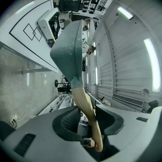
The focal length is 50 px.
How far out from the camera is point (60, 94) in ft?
9.678

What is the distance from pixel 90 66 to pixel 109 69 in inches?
107.08

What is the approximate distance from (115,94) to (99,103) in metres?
0.861

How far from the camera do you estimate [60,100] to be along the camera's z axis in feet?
6.165

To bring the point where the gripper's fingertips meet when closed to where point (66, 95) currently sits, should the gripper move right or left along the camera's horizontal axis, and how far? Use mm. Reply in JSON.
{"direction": "left", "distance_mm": 734}

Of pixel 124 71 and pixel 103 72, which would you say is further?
pixel 103 72

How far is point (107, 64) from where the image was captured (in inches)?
96.77

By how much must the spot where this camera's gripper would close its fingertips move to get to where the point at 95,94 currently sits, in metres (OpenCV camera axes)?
(1.214, 1.101, 3.846)

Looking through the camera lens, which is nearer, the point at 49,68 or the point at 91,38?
the point at 49,68

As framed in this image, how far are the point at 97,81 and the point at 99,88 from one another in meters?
0.850

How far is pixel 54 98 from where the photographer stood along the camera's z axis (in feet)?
7.220

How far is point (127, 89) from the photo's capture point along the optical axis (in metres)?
1.249

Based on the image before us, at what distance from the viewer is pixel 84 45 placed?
1.243 m

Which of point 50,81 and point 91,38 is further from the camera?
point 91,38

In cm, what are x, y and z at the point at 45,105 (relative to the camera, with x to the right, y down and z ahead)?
(-124.3, 83.5, 139.3)

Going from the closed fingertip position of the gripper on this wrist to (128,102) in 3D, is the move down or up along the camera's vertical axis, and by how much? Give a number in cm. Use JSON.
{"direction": "down", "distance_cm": 61.6}

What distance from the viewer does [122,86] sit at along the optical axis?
155.2 centimetres

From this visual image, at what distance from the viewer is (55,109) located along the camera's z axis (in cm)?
120.7

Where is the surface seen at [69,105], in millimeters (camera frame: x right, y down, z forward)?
(-383, 803, 1479)

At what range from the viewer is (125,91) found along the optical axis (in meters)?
1.401

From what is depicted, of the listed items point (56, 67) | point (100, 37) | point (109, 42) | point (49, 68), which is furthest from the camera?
point (100, 37)

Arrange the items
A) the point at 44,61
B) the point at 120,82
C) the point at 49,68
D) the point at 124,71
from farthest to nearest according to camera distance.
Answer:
1. the point at 120,82
2. the point at 124,71
3. the point at 49,68
4. the point at 44,61

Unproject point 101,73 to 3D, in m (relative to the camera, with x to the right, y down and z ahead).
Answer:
(1.499, -0.550, 3.251)

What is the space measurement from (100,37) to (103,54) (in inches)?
64.20

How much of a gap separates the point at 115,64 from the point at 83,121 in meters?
2.528

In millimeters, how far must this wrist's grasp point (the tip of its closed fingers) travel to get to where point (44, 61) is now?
533

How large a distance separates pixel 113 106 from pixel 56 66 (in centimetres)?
242.0
